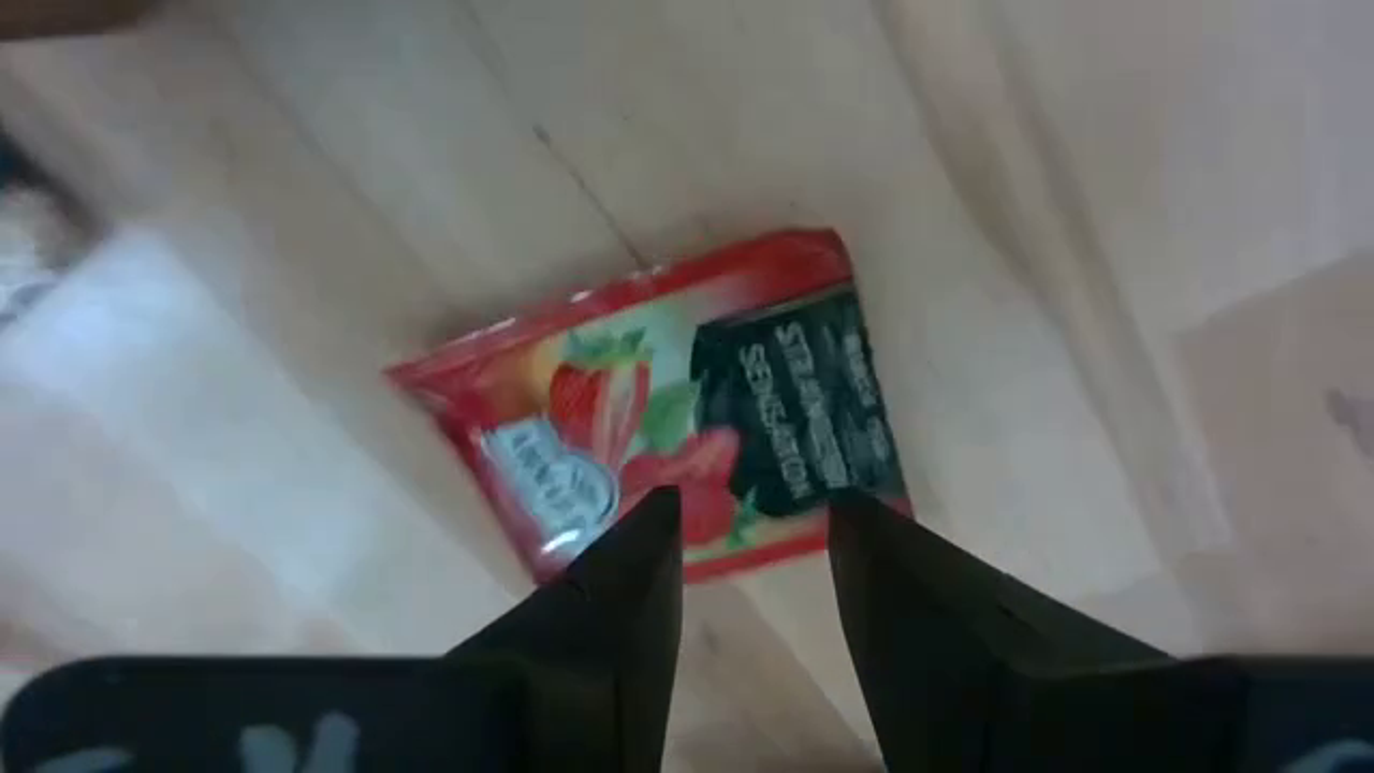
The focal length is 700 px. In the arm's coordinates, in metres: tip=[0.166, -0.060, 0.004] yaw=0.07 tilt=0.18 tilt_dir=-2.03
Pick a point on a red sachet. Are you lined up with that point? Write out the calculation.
Red sachet: at (677, 441)
Spot straight below the gripper: (758, 461)
Offset right in the image ~ -0.014 m
Offset up in the image ~ 0.004 m
Image right, in the arm's axes = (cos(yaw), sin(yaw)) = (cos(0.07), sin(0.07)) = (0.998, 0.070)
Image up, in the arm's axes = (-sin(yaw), cos(yaw)) = (-0.070, 0.998)
Move = offset right * image right + offset up * image up = -0.014 * (0.998, 0.070) + 0.004 * (-0.070, 0.998) = (-0.014, 0.003) m
Target = tip + move = (0.166, -0.060) + (-0.014, 0.003) = (0.152, -0.057) m
Length of the move = sqrt((-0.014)**2 + 0.003**2) = 0.014 m
Lined up (within 0.02 m)? 0.014 < 0.02, so yes
